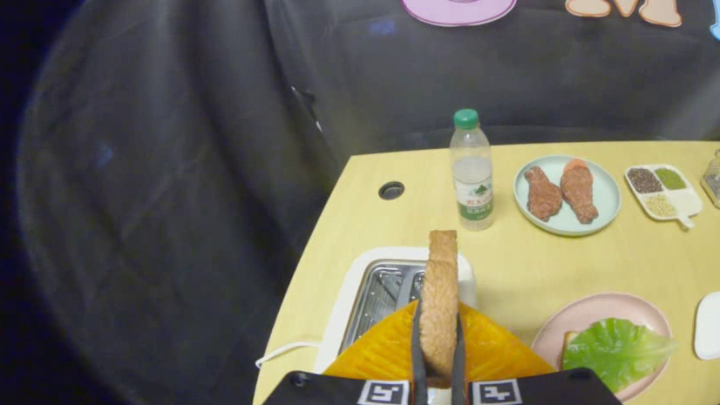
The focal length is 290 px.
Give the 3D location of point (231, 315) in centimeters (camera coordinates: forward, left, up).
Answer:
(68.3, 38.3, -34.9)

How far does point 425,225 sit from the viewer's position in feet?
1.727

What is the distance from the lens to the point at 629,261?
0.951 feet

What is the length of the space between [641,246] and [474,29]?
65.4 centimetres

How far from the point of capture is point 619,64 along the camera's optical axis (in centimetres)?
41.0

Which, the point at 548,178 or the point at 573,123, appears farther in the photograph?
the point at 573,123

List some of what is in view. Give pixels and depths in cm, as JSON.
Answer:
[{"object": "tabletop", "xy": [531, 268], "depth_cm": 37.2}, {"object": "toaster", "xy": [387, 286], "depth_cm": 29.4}, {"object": "pink plate", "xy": [601, 308], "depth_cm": 25.6}]

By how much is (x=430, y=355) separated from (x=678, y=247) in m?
0.519

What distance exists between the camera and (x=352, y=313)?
249 mm

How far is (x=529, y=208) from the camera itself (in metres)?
0.438

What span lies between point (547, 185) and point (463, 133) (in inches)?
9.82

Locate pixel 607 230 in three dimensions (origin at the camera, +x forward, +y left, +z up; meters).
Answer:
(0.350, -0.411, -0.062)

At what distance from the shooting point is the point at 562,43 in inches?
17.86

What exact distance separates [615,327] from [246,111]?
89.1 cm

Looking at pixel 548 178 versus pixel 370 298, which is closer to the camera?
pixel 370 298

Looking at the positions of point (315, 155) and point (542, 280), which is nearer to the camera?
point (542, 280)

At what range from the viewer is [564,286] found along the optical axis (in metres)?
0.323

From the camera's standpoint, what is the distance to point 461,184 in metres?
0.404
